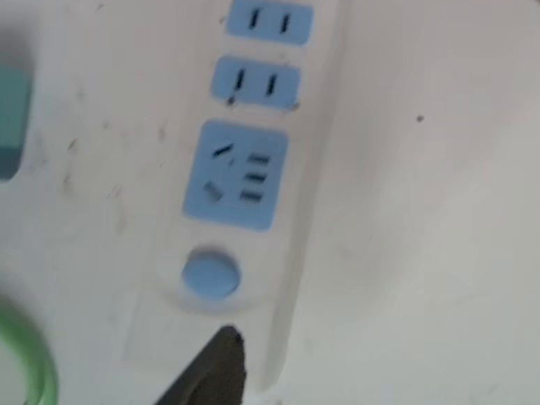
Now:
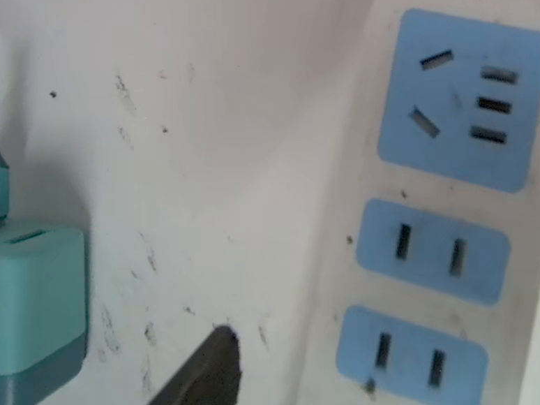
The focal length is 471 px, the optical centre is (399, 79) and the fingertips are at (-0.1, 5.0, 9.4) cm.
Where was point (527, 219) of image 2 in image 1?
out of view
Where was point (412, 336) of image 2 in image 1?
[258, 68]
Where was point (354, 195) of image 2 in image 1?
out of view
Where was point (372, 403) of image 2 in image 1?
[232, 111]
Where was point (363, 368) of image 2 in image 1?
[228, 91]
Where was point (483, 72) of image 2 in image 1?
out of view
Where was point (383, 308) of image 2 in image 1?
[241, 55]
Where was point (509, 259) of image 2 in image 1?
[314, 19]
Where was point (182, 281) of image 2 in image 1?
[103, 106]
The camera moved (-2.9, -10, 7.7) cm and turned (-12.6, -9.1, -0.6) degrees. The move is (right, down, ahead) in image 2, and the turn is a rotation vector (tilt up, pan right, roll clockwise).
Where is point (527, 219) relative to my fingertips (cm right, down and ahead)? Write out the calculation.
In image 1: out of view, so can't triangulate
Estimated depth ≈ 10.3 cm
Right of the camera ≈ 2.8 cm
Down from the camera ≈ 2.9 cm
Offset = (right, down, depth) - fingertips = (2.8, 2.9, 10.3) - (-0.1, 5.0, 9.4) = (2.9, -2.1, 0.9) cm
Between the fingers? no
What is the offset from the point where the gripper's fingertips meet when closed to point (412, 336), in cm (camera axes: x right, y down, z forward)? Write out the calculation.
In image 1: (258, 68)
Lens distortion: small
With the camera's turn undone = (258, 68) rotated by (12.6, 9.1, 0.6) degrees = (334, -37)
Shift in y = -37 - 336 = -373 px
Pixels from centre = -37 - 79 = -116 px
Depth = (focal length * move down - pixels from centre * move ahead) / shift = (471 * (-10) - (-116) * 7.7) / (-373) = (-4710 - (-893.2)) / (-373) = -3816.8 / (-373) = 10.2 cm
Right of the camera ≈ 0.3 cm
Down from the camera ≈ 5.2 cm
Offset = (right, down, depth) - fingertips = (0.3, 5.2, 10.2) - (-0.1, 5.0, 9.4) = (0.4, 0.2, 0.8) cm
Between the fingers? maybe
